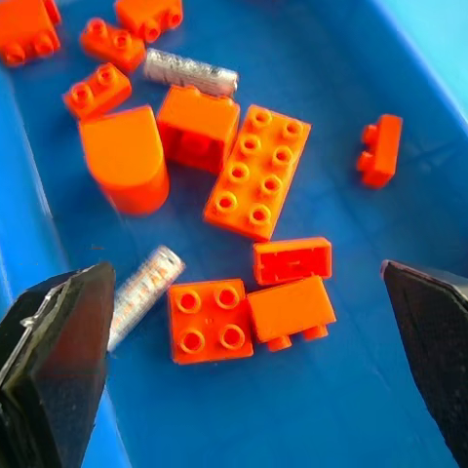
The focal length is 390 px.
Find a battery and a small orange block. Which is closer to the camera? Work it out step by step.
Battery: pixel (167, 68), depth ≈ 18.6 cm
Small orange block: pixel (245, 204), depth ≈ 16.5 cm
Comparison: 16.5 < 18.6
Closer to the camera: small orange block
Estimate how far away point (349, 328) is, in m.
0.162
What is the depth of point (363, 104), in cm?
19.2
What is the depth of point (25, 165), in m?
0.173
